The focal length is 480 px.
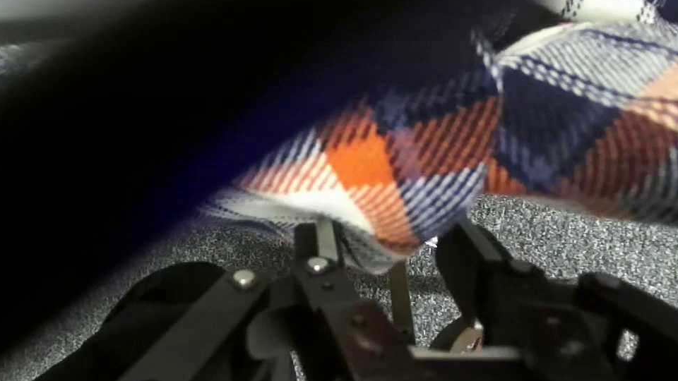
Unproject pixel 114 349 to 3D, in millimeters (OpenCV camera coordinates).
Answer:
(-162, 115, 338)

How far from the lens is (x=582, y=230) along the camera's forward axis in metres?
0.82

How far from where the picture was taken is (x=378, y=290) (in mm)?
854

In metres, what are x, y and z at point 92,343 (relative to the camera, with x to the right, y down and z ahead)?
(-0.181, 0.113, 0.343)

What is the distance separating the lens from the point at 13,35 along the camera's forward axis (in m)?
0.36

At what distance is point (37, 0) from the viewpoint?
0.37 m

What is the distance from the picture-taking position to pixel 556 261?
0.83 m

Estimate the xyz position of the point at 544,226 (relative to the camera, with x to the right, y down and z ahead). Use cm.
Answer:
(33.4, 5.9, 82.8)

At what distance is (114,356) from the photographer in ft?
1.07

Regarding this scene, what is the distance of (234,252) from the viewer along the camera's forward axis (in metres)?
0.89

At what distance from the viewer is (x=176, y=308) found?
0.42 meters

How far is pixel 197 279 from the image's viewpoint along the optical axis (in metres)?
0.48

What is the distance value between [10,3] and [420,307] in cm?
73.4
